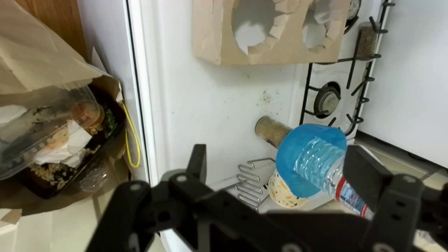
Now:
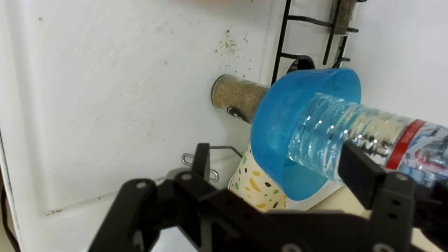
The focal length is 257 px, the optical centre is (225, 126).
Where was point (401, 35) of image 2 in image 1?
[421, 59]
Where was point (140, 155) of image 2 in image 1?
[215, 167]
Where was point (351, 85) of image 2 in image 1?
[336, 133]
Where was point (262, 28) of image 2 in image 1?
[289, 83]
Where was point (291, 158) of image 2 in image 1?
[297, 175]
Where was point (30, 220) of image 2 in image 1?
hidden
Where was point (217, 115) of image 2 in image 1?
[259, 140]
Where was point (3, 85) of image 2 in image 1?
[159, 142]
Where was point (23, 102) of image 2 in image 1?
[166, 148]
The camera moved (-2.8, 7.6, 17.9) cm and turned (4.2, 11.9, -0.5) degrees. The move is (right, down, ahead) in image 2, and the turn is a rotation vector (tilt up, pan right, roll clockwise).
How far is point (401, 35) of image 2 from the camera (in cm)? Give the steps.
Match in image 1: (421, 59)
Lens distortion: small
Without the rotation = (421, 59) rotated by (-4.2, -11.9, 0.5) degrees = (346, 87)
Parallax in x = 346 - 401 = -55 px
Pixels from centre = 346 - 225 = 121 px
Depth = (focal length * move right - pixels from centre * move ahead) / parallax = (257 * (-2.8) - 121 * 17.9) / (-55) = (-719.6 - 2165.9) / (-55) = -2885.5 / (-55) = 52.5 cm
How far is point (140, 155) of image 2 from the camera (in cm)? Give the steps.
Match in image 1: (215, 167)
Lens distortion: small
Without the rotation = (215, 167) rotated by (-4.2, -11.9, 0.5) degrees = (159, 188)
Parallax in y = 188 - 155 = 33 px
Pixels from centre = 188 - 126 = 62 px
Depth = (focal length * move down - pixels from centre * move ahead) / parallax = (257 * 7.6 - 62 * 17.9) / 33 = (1953.2 - 1109.8) / 33 = 843.4 / 33 = 25.6 cm
